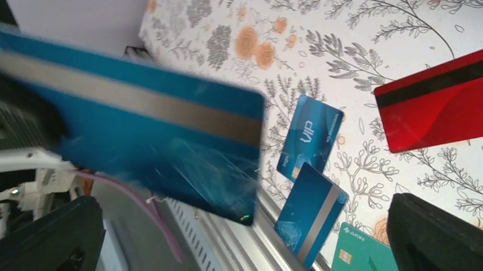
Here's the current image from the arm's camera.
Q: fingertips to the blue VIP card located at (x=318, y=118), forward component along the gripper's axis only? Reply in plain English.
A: For the fingertips to be even with the blue VIP card located at (x=318, y=118), the arm must advance 18.6 centimeters.
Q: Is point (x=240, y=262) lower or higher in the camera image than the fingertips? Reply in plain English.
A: In the camera image, point (x=240, y=262) appears lower than the fingertips.
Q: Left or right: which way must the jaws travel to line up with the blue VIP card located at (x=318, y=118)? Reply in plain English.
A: To reach the blue VIP card located at (x=318, y=118), the hand has to go right.
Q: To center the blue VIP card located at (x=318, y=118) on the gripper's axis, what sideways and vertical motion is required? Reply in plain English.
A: The alignment correction needed for the blue VIP card located at (x=318, y=118) in the gripper frame is 6.5 centimeters right and 6.8 centimeters down.
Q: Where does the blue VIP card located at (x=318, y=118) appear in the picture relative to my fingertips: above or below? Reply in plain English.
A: In the picture, the blue VIP card located at (x=318, y=118) is above the fingertips.
